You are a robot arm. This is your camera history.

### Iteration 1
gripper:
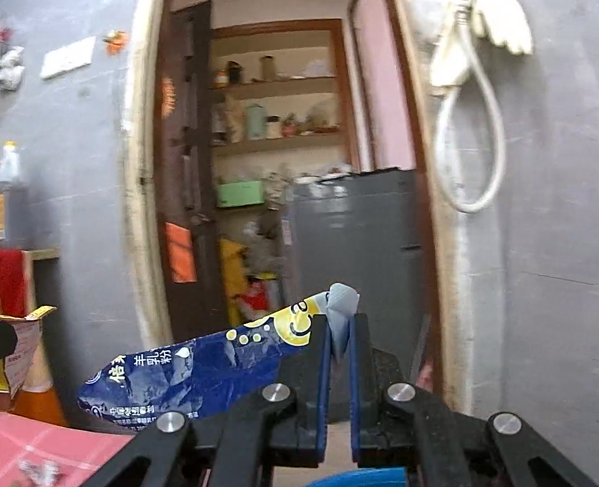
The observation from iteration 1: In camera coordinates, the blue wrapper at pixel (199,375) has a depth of 130 millimeters.
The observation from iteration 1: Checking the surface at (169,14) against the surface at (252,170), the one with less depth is the surface at (169,14).

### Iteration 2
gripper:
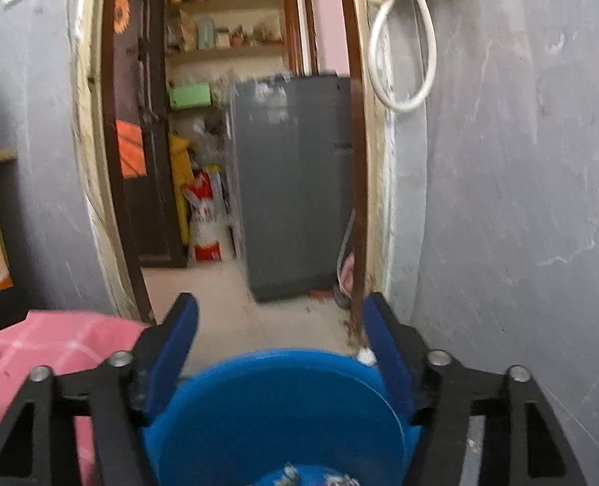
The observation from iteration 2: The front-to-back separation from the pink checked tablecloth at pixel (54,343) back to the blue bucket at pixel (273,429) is 153 millimeters.
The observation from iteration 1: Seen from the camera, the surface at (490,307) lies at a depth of 718 millimeters.

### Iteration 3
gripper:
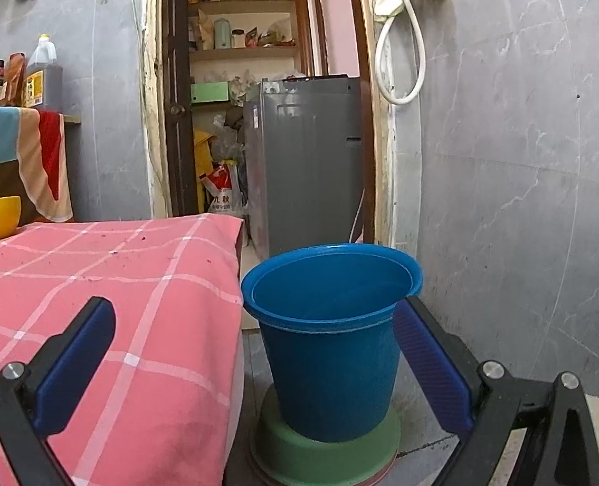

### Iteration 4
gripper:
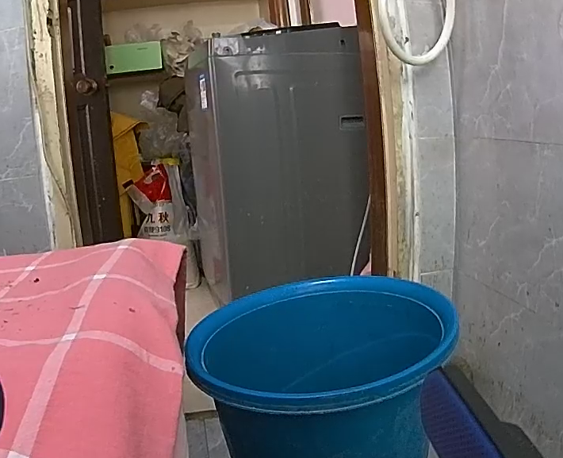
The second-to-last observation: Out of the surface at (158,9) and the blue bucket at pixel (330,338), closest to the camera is the blue bucket at pixel (330,338).
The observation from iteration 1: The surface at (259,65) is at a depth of 1979 millimeters.
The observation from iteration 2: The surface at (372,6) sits 549 millimeters from the camera.
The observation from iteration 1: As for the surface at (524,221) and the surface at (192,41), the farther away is the surface at (192,41).
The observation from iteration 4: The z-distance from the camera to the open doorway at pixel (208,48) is 1219 millimeters.
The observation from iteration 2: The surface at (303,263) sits 1170 millimeters from the camera.
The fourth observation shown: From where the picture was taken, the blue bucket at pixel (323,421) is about 350 millimeters away.
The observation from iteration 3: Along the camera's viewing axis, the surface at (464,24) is 619 millimeters out.
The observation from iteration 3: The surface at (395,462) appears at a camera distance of 561 millimeters.
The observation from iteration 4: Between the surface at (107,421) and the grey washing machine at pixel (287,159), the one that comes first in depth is the surface at (107,421).
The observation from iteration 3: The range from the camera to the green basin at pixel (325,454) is 474 millimeters.
